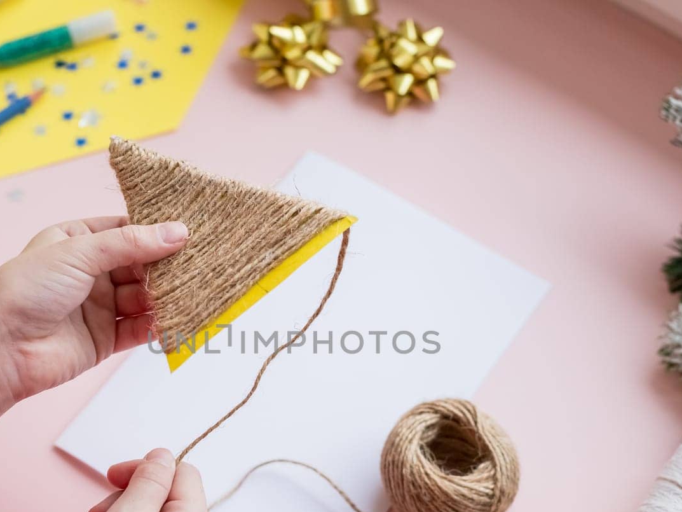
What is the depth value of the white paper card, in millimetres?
Roughly 764 mm.
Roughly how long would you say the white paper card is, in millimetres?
Roughly 197 mm.
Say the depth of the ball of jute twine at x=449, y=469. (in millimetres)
Roughly 735 mm.
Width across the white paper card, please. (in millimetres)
Roughly 130 mm.
